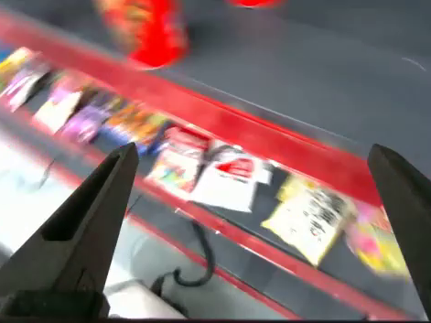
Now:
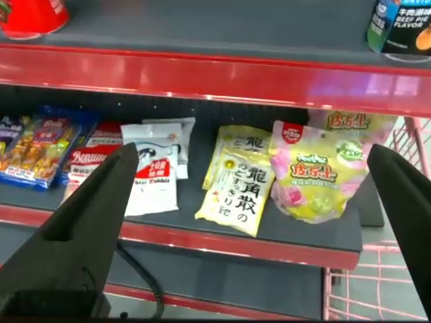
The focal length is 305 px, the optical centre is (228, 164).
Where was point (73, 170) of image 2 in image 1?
[170, 144]
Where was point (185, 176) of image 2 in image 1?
[266, 181]
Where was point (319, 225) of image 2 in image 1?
[385, 279]
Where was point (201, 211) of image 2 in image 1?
[269, 222]
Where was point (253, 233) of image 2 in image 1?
[314, 261]
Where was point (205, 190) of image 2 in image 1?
[279, 201]
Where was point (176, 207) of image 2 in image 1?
[248, 209]
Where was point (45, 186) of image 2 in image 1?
[142, 151]
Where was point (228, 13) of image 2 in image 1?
[359, 88]
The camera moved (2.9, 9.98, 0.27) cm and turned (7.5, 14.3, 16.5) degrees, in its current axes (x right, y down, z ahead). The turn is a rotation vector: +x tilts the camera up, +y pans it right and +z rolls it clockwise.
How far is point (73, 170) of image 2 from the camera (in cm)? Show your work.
Same point in image 1: (170, 144)
Lens distortion: small
With the camera's turn undone = (170, 144) rotated by (-7.5, -14.3, -16.5) degrees = (88, 214)
Shift in y = 214 - 170 = 44 px
Pixels from centre = 214 - 164 = 50 px
Depth = (focal length × move down - pixels from centre × move ahead) / shift = (305 × 9.98 - 50 × 0.27) / 44 = (3043.9 - 13.5) / 44 = 3030.4 / 44 = 68.9 cm
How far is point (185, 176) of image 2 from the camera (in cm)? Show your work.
Same point in image 1: (266, 181)
Lens distortion: small
With the camera's turn undone = (266, 181) rotated by (-7.5, -14.3, -16.5) degrees = (200, 220)
Shift in y = 220 - 176 = 44 px
Pixels from centre = 220 - 164 = 56 px
Depth = (focal length × move down - pixels from centre × move ahead) / shift = (305 × 9.98 - 56 × 0.27) / 44 = (3043.9 - 15.12) / 44 = 3028.78 / 44 = 68.8 cm
